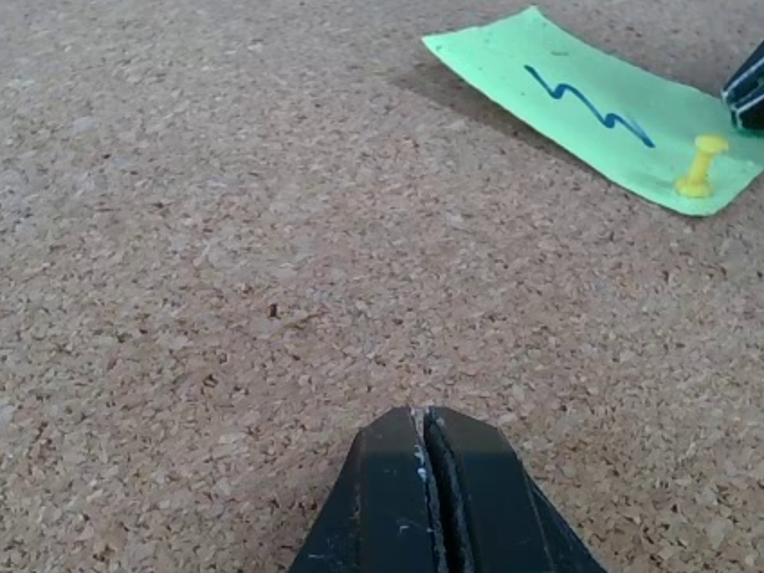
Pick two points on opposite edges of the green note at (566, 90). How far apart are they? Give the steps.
Actual size ~ 8.4 cm
Opposite edges: (449, 32), (749, 182)
Size in pixels = sqrt((749 - 449)**2 + (182 - 32)**2) = 335 px
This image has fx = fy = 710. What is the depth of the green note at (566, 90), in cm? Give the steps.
Distance = focal length * actual size / size in pixels = 710 * 8.4 / 335 = 17.8 cm
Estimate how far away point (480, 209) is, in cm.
14.8
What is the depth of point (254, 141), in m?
0.160
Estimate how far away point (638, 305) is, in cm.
13.3
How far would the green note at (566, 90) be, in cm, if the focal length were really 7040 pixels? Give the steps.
Distance = focal length * actual size / size in pixels = 7040 * 8.4 / 335 = 176.5 cm
